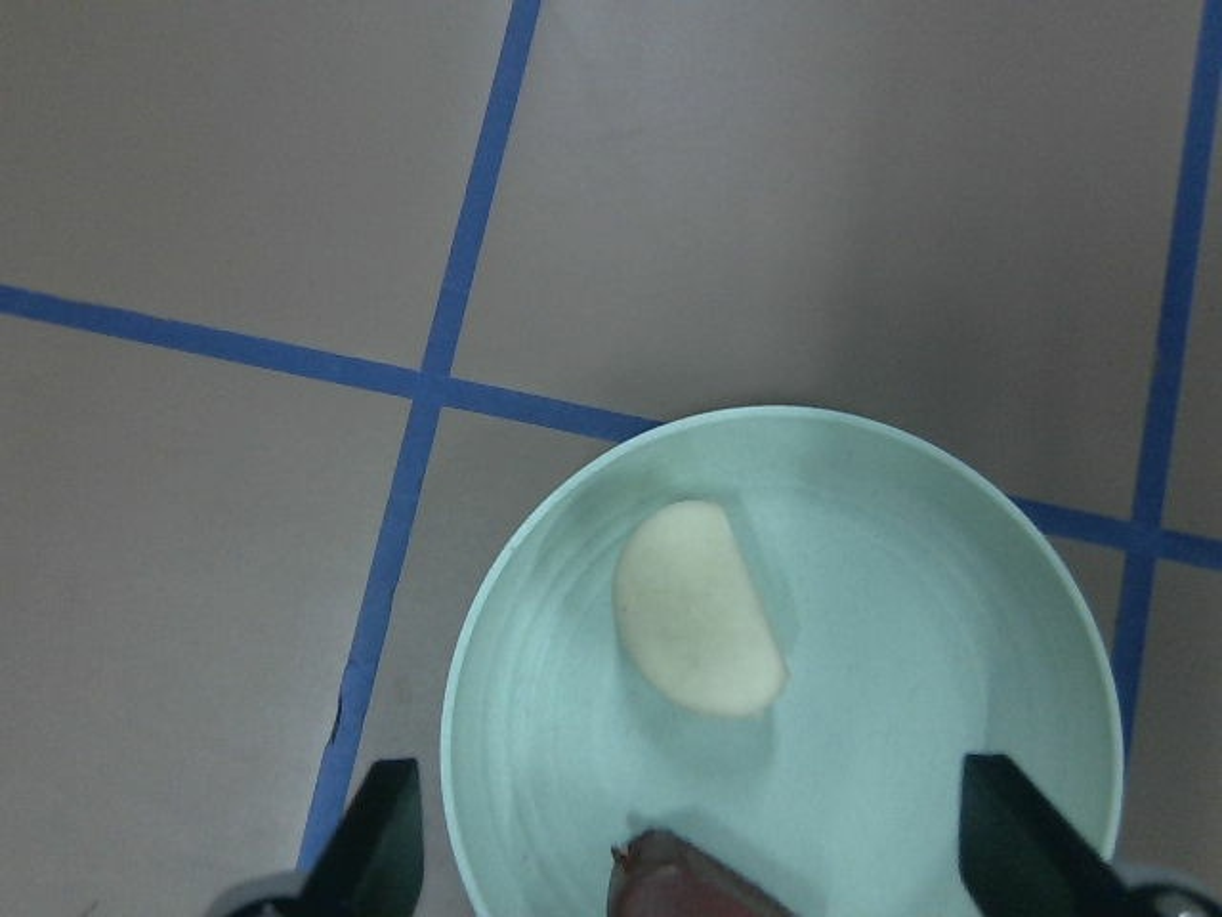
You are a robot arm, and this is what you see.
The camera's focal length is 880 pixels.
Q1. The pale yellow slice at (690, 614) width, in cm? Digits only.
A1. 4.0

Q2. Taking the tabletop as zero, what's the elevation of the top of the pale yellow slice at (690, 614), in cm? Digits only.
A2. 4.1

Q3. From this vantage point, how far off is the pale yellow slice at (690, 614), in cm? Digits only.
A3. 24.7

